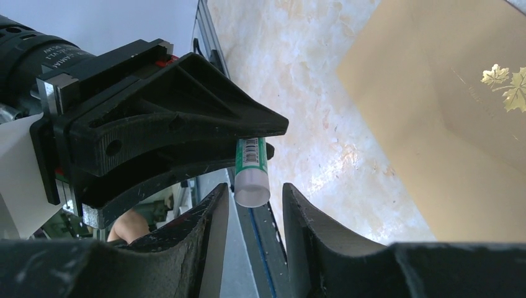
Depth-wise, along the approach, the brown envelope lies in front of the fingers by 70 mm.
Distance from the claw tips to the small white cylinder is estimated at 9 mm.
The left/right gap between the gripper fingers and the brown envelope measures 114 mm right.
